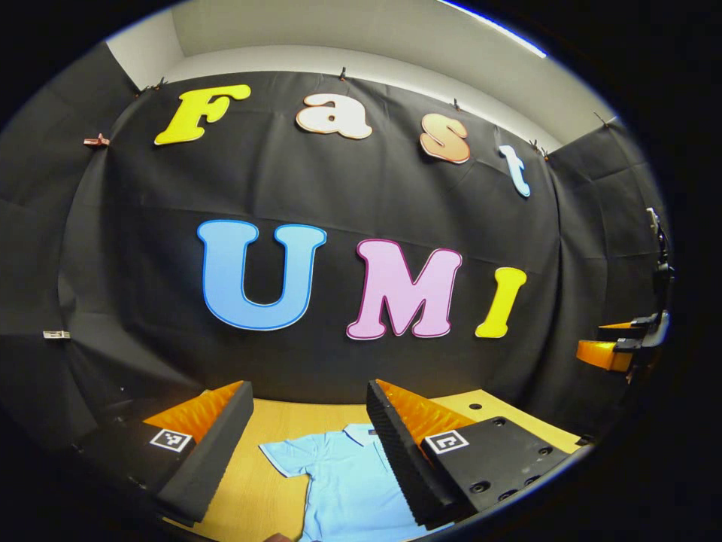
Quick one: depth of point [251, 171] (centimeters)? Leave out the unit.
55.6
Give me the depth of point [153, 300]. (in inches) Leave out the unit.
19.3
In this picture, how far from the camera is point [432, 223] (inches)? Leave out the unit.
28.2
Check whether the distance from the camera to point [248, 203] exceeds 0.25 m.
Yep
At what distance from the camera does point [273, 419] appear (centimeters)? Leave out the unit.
56.5
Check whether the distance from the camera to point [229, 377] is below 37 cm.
Nope
